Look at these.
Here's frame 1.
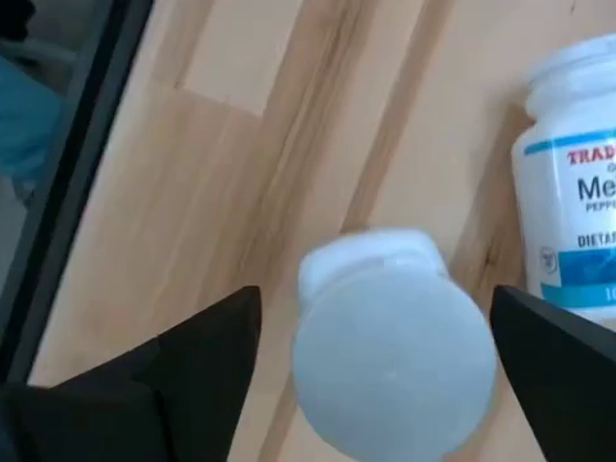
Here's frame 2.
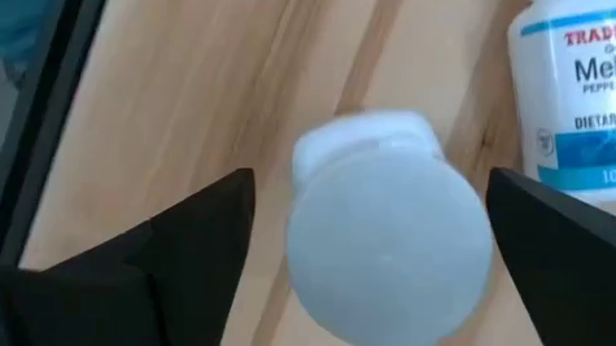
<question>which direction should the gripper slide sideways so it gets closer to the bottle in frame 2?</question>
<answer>right</answer>
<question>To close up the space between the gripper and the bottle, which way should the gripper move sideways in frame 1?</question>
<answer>right</answer>
